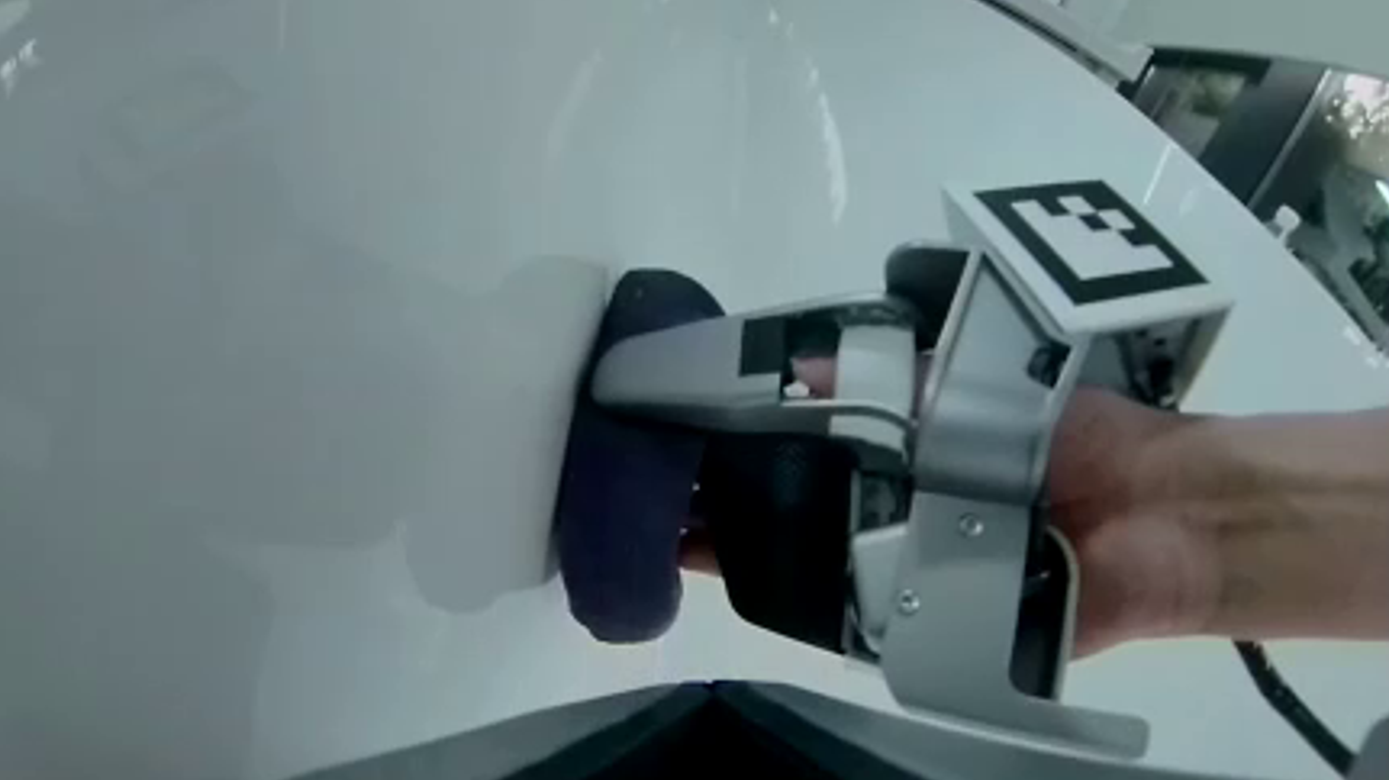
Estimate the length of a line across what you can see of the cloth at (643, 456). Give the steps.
Real size ~ 5.0 cm
Edge pixels: (564, 444), (701, 466)
Size in pixels = sqrt((701 - 564)**2 + (466 - 444)**2) = 139 px
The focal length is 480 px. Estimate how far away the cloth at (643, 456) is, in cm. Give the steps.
Depth = focal length * real size / size in pixels = 480 * 5.0 / 139 = 17.3 cm
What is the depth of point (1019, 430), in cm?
9.2
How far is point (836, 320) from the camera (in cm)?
13.3
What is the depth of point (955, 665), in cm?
9.5
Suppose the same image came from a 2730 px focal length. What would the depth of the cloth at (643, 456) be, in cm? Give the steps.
Depth = focal length * real size / size in pixels = 2730 * 5.0 / 139 = 98.2 cm
